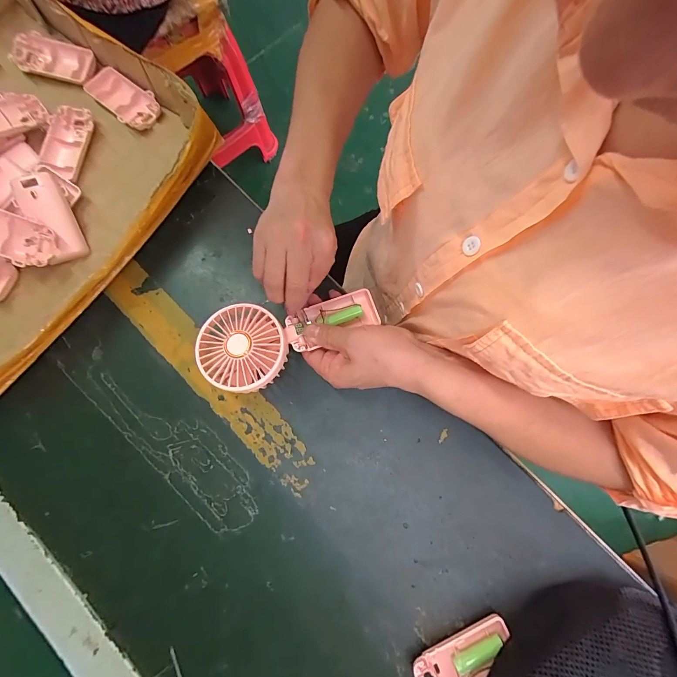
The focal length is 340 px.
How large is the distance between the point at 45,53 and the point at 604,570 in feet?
2.765

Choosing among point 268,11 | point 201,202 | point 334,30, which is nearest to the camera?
point 334,30

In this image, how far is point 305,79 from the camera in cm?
31.7

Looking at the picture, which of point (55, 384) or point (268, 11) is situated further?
point (268, 11)

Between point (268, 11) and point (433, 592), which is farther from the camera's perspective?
point (268, 11)

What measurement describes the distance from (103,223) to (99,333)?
130 mm

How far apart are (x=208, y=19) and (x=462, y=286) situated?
0.885 metres

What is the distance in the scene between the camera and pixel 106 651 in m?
0.304

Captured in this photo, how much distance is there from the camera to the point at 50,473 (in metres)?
0.337

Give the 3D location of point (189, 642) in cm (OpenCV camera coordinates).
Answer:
(-14.0, 28.4, 31.4)

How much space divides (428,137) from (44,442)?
0.446 m

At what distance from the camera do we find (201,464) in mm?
346

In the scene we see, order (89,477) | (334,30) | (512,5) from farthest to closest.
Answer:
(89,477) → (334,30) → (512,5)

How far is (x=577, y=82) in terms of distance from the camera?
156 mm

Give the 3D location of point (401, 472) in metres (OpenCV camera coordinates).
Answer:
(0.065, 0.139, 0.348)

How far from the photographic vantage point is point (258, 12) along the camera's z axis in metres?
1.002

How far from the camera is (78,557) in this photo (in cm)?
32.2

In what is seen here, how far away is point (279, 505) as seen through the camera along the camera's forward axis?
0.341 meters

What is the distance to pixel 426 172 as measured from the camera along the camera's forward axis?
222mm

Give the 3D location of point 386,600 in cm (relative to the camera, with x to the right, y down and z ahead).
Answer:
(4.6, 25.5, 32.7)

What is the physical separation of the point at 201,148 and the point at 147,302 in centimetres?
17.7

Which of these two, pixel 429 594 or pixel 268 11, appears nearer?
pixel 429 594

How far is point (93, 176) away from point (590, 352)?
1.684ft
